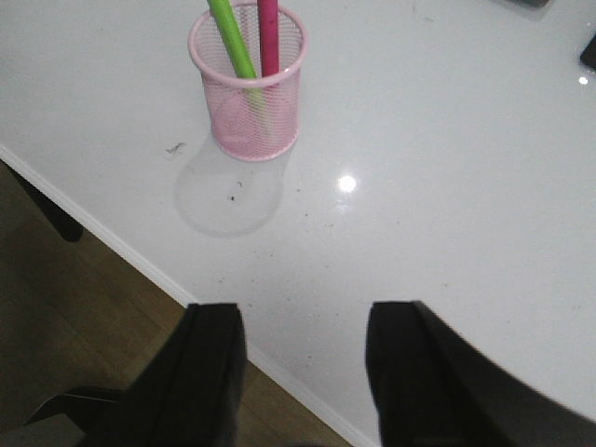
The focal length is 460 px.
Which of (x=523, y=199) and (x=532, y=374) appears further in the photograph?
(x=523, y=199)

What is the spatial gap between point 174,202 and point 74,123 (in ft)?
0.431

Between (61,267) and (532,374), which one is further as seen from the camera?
(61,267)

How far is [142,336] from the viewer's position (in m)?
1.105

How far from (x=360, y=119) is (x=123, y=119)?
22.3cm

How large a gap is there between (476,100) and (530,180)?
97mm

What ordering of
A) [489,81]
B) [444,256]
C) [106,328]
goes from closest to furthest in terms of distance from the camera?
[444,256] < [489,81] < [106,328]

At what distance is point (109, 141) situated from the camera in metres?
0.418

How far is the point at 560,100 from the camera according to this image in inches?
17.87

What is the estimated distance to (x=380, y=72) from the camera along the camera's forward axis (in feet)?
1.532

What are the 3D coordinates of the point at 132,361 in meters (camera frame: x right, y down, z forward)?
(-0.378, 0.348, 1.078)

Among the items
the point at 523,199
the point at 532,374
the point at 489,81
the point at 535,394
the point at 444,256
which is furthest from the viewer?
the point at 489,81

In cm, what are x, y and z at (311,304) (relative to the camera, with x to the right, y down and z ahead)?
(1.3, 7.0, 34.9)

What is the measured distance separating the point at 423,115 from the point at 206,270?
250 millimetres

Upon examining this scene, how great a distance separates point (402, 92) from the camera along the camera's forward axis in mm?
454

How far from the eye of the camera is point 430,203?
39.4 centimetres

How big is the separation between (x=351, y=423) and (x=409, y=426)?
25.8cm

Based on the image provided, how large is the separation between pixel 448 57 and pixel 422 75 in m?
0.040

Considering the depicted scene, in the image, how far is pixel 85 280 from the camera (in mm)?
1169

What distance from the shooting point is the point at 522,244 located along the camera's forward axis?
1.240 ft

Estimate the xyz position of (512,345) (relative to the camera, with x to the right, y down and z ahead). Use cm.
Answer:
(15.9, 9.7, 33.8)

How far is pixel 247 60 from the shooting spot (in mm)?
363
